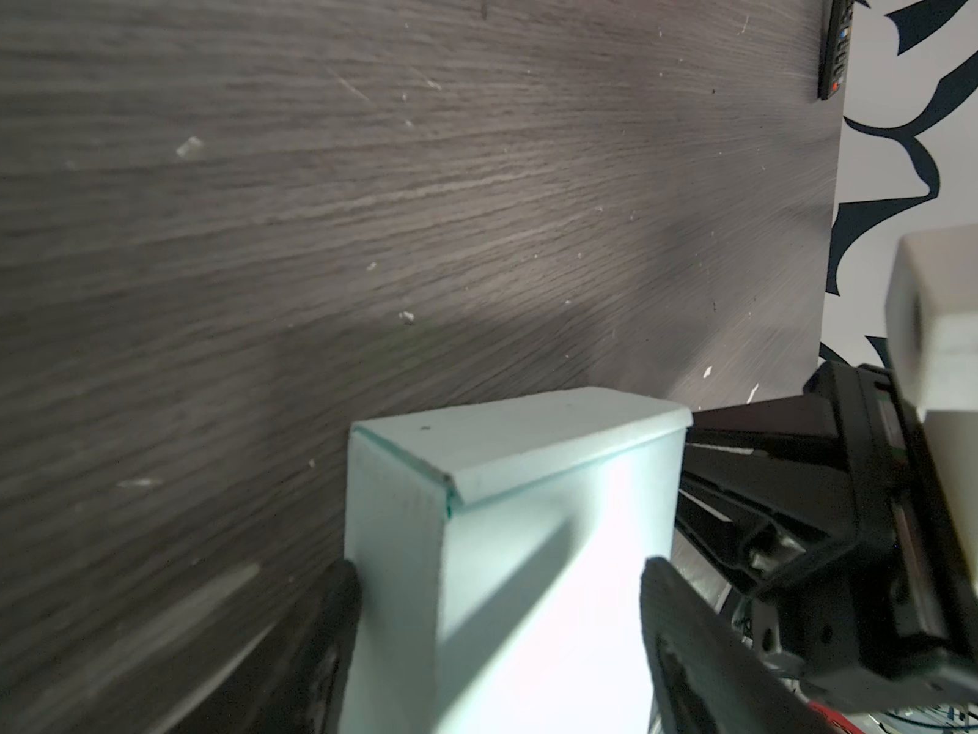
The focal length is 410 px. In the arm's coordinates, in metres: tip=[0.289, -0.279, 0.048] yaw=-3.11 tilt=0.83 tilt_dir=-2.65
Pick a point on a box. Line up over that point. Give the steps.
Box: at (529, 570)
Spot straight below the gripper: (492, 585)
Error right in the image ≈ 0.001 m
Error up in the image ≈ 0.008 m
Image right, in the arm's axes = (cos(yaw), sin(yaw)) = (cos(-3.11), sin(-3.11)) = (-1.000, -0.032)
Image up, in the arm's axes = (-sin(yaw), cos(yaw)) = (0.032, -1.000)
Move = error right × image right + error up × image up = 0.001 × (-1.000, -0.032) + 0.008 × (0.032, -1.000) = (-0.001, -0.008) m
Target = tip + move = (0.289, -0.279) + (-0.001, -0.008) = (0.288, -0.287) m
Length of the move = √((-0.001)² + (-0.008)²) = 0.008 m
Lined up to begin with (within 0.02 m)? 0.008 < 0.02, so yes
